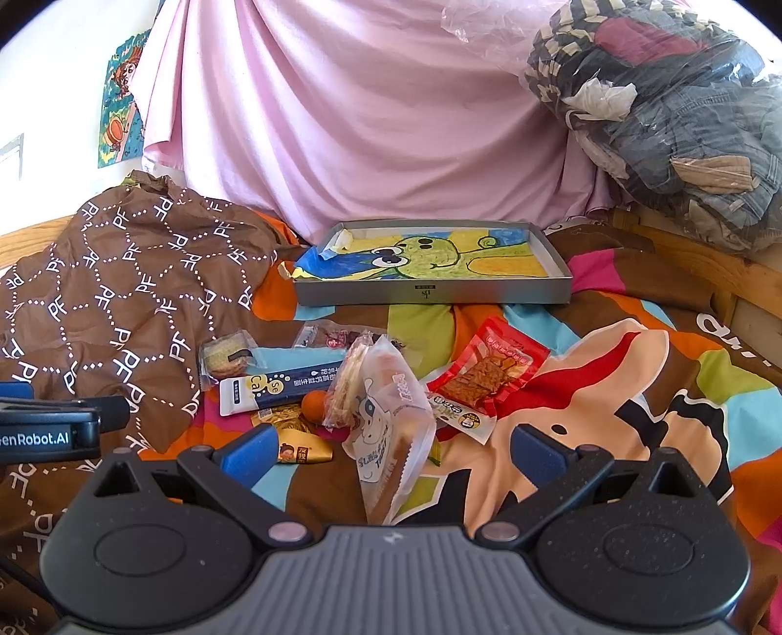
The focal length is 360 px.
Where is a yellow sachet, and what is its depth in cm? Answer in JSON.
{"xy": [293, 440], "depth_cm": 28.4}
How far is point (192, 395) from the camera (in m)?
0.326
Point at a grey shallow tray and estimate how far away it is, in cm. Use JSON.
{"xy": [430, 293], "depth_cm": 43.0}
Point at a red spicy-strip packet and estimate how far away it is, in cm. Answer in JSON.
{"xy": [489, 367], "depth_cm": 35.8}
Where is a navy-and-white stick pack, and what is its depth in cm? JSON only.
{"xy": [274, 389], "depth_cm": 34.6}
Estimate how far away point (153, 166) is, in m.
0.625
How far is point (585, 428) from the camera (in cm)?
25.9
